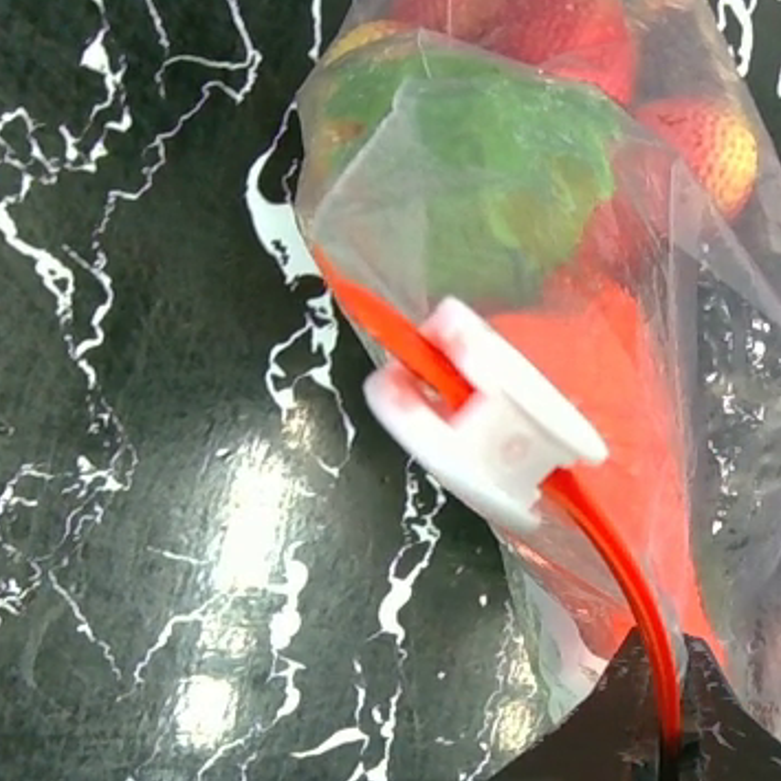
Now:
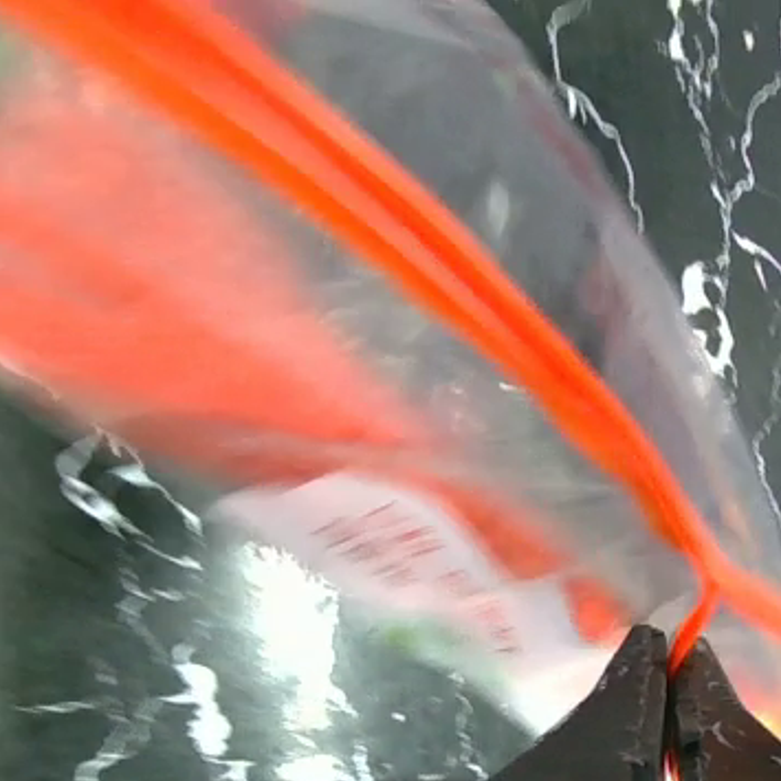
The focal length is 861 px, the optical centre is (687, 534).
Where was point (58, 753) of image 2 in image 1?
[154, 595]
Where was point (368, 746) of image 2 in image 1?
[405, 691]
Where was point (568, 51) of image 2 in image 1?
out of view
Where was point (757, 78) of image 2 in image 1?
out of view
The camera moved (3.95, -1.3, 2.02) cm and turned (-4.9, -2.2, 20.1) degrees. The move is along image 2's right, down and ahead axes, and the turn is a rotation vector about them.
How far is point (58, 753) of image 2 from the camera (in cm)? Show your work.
Same point in image 1: (154, 595)
Lens distortion: too large to triangulate
Estimated depth ≈ 22.9 cm
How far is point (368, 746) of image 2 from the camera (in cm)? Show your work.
Same point in image 1: (405, 691)
Lens distortion: small
Without the rotation = (405, 691) rotated by (4.9, 2.2, -20.1) degrees = (501, 695)
Parallax in x = 501 - 368 = 133 px
Pixels from centre = 501 - 687 = -186 px
Depth = (focal length * move right - pixels from centre * move ahead) / parallax = (861 * 3.95 - (-186) * 2.02) / 133 = (3400.95 - (-375.72)) / 133 = 3776.67 / 133 = 28.4 cm
